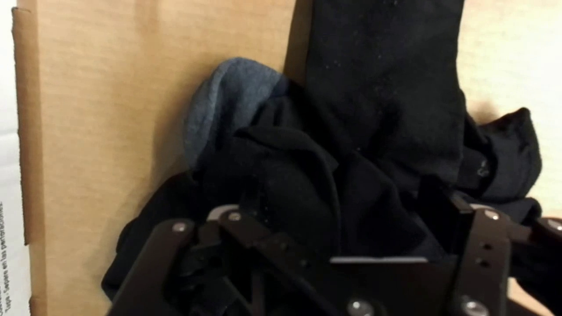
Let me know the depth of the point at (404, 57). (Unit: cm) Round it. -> roughly 17 cm
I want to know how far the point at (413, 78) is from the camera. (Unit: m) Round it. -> roughly 0.17 m
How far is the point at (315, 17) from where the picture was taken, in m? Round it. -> roughly 0.18 m
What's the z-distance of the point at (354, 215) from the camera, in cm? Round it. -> roughly 16 cm
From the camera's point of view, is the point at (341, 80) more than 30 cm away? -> no
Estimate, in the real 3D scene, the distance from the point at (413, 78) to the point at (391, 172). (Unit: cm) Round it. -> roughly 5 cm
